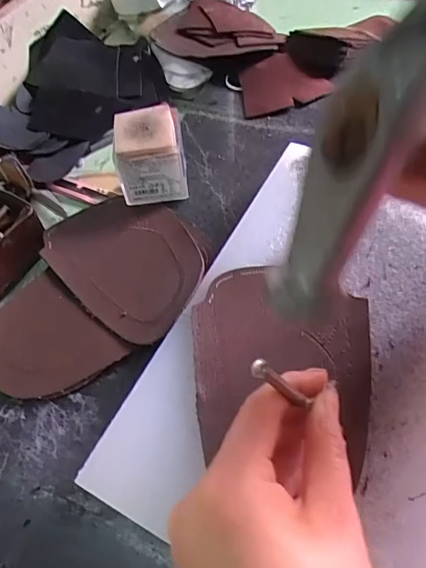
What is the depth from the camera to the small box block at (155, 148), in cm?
36.6
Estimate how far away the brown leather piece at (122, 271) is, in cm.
33.5
